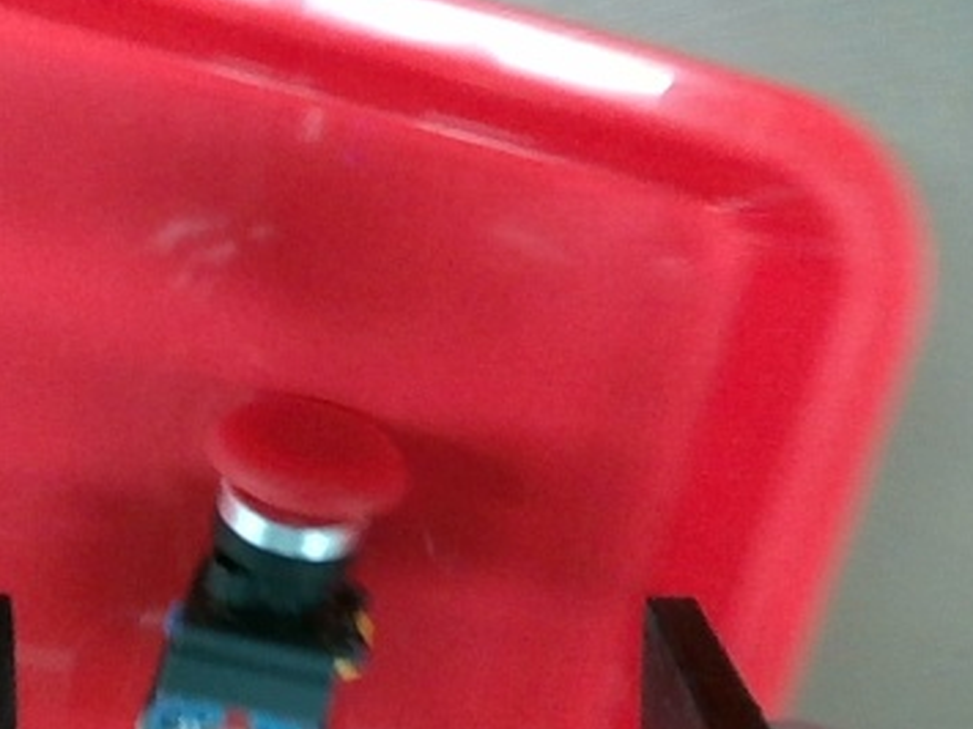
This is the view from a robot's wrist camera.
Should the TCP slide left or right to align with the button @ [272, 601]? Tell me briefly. Left, that's it.
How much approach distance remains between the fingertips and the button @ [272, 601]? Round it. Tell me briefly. Looks like 0.04 metres.
